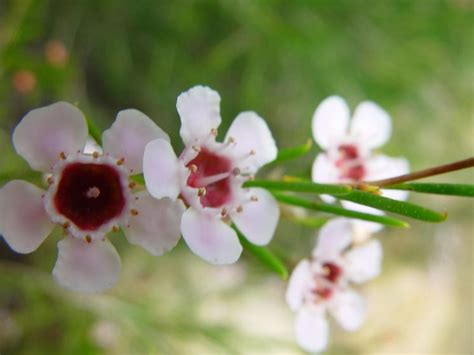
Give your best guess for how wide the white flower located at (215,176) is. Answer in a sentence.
The width across the white flower located at (215,176) works out to 1.4 cm.
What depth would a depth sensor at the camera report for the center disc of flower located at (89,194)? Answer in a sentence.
The camera is separated from the center disc of flower located at (89,194) by 8.2 cm.
